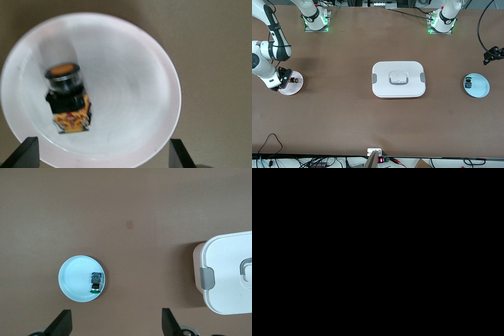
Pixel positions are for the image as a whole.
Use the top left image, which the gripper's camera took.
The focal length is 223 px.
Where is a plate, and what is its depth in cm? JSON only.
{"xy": [131, 91], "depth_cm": 23.8}
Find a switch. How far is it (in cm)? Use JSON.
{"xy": [67, 96], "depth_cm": 20.7}
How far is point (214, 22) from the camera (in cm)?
21.8
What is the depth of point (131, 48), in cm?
22.1
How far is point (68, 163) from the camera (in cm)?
25.4
